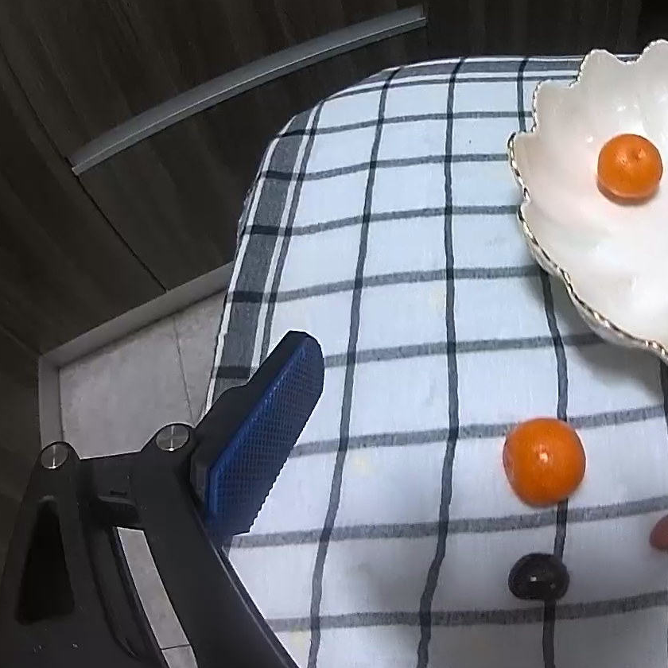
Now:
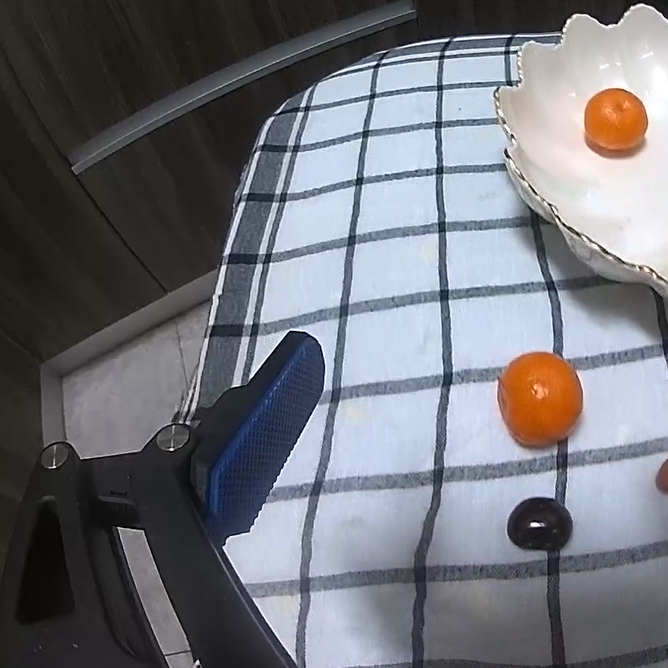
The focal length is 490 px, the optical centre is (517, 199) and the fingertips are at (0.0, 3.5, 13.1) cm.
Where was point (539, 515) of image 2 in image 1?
[539, 570]
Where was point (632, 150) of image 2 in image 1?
[645, 198]
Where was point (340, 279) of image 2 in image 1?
[347, 325]
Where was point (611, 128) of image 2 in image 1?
[625, 177]
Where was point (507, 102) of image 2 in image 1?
[521, 151]
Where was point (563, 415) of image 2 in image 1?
[566, 483]
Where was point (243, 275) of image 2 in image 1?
[248, 314]
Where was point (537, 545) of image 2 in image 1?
[536, 596]
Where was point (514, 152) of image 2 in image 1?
[526, 208]
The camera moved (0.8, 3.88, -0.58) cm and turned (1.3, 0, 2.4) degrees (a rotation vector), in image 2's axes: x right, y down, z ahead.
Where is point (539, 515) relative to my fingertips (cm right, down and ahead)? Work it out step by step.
Match in image 1: (539, 570)
Lens distortion: too large to triangulate
Depth by eye ≈ 17.9 cm
Right of the camera ≈ 1.0 cm
Down from the camera ≈ 13.6 cm
Offset = (right, down, depth) - fingertips = (1.0, 13.6, 17.9) - (0.0, 3.5, 13.1) = (1.0, 10.1, 4.8) cm
Between the fingers? no
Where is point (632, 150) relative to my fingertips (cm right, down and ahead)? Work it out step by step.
Match in image 1: (645, 198)
Lens distortion: small
With the camera's turn undone = (645, 198) rotated by (-1.3, 0, -2.4) degrees = (645, 204)
Shift in y = 204 - 150 = 54 px
Pixels from centre = 204 - 199 = 5 px
Depth = (focal length × move down - pixels from centre × move ahead) / shift = (490 × 3.88 - 5 × (-0.58)) / 54 = (1901.2 - (-2.9)) / 54 = 1904.1 / 54 = 35.3 cm
Right of the camera ≈ 8.5 cm
Down from the camera ≈ -3.6 cm
Offset = (right, down, depth) - fingertips = (8.5, -3.6, 35.3) - (0.0, 3.5, 13.1) = (8.5, -7.1, 22.2) cm
Between the fingers? no
